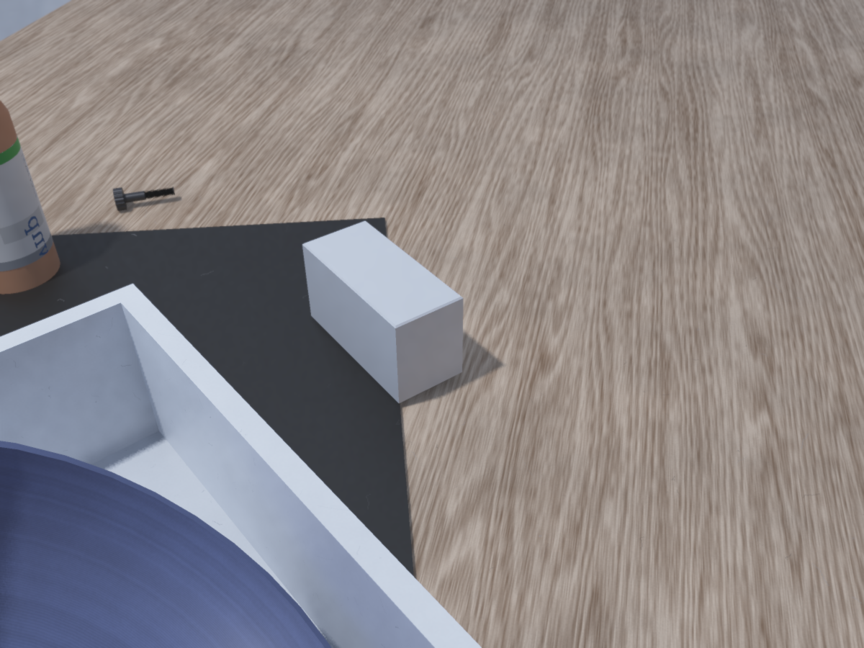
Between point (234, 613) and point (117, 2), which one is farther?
point (117, 2)

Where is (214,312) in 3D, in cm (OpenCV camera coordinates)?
(-11.7, -0.6, 45.4)

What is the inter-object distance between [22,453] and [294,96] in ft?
1.597

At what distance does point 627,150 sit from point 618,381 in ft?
0.813

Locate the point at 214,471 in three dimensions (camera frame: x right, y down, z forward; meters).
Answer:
(-0.085, 0.057, 0.329)

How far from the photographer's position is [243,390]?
40.5 cm

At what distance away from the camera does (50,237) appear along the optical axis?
47.8cm

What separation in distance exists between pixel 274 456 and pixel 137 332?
100 millimetres

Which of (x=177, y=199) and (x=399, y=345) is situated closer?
(x=399, y=345)

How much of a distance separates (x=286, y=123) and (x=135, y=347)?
0.337 metres

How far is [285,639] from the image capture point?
263 mm

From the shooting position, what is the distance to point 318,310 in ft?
1.435

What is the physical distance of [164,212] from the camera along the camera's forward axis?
1.776 ft

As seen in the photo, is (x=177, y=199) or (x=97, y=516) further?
(x=177, y=199)

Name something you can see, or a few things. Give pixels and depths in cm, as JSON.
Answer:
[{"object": "box", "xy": [385, 309], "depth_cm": 37.7}]

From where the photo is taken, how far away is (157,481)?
0.357m

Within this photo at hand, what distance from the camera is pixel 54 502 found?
0.843 ft

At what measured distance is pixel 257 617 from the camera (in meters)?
0.267
